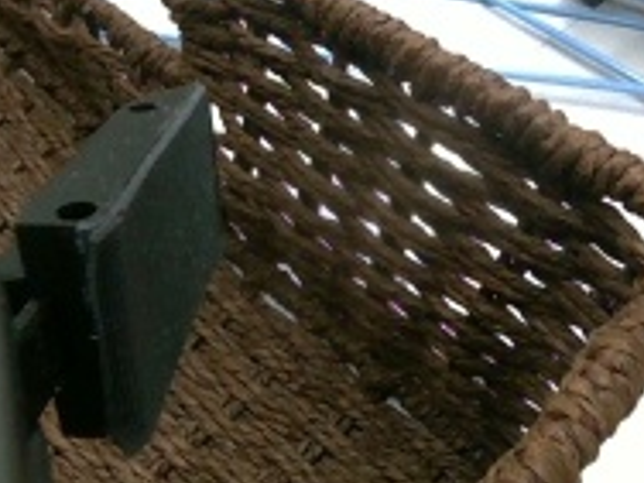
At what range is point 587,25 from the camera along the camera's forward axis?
346mm

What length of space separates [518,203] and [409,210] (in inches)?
1.27

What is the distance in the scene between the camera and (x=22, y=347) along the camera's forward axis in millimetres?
77

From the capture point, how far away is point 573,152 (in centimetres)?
12.5

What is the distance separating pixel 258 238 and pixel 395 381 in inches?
2.37

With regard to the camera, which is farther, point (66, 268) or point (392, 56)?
point (392, 56)

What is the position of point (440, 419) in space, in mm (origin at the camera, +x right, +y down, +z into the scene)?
(34, 51, 212)

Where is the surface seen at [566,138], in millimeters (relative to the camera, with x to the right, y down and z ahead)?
(43, -18, 126)

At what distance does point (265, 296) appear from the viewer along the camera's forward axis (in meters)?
0.25

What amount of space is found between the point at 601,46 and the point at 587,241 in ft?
0.78

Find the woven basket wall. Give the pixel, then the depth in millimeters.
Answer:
[436, 217], 162 millimeters

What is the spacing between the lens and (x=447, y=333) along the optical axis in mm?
183

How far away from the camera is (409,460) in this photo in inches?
8.26

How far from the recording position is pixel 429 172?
0.516ft

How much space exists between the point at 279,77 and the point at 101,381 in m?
0.12

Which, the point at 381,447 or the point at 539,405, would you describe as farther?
the point at 381,447

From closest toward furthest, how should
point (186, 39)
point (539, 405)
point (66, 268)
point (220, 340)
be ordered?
point (66, 268) < point (539, 405) < point (186, 39) < point (220, 340)

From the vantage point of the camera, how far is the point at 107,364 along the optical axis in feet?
0.27
